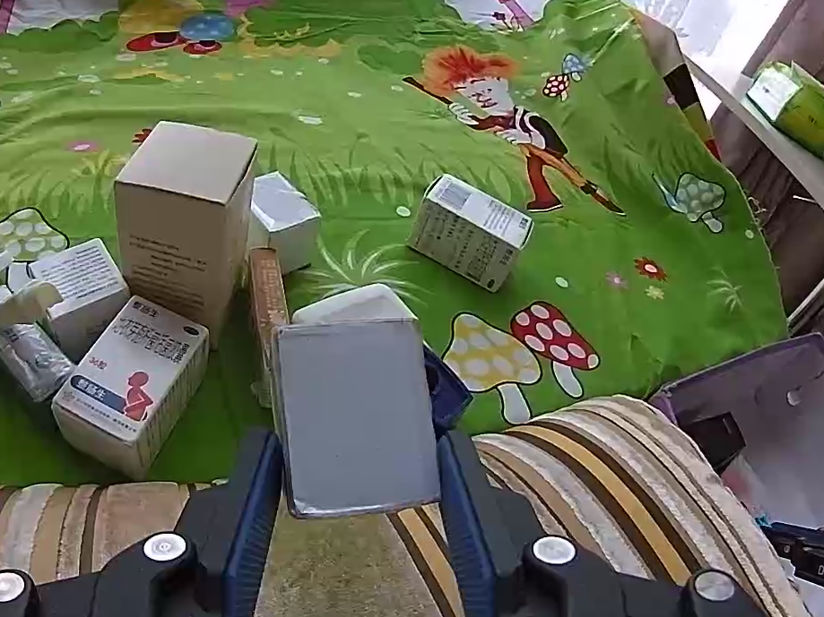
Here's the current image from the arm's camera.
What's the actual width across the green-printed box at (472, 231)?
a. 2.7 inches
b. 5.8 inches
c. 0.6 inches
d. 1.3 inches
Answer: a
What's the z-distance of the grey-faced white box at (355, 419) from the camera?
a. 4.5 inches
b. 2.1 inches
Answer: a
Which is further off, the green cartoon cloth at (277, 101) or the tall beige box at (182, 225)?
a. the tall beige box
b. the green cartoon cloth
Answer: b
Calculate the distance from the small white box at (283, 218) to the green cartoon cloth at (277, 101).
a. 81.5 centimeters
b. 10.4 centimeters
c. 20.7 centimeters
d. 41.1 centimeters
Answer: c
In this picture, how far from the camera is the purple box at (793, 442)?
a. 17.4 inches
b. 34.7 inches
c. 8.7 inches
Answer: a
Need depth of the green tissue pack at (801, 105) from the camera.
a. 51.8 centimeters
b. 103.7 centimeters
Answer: a
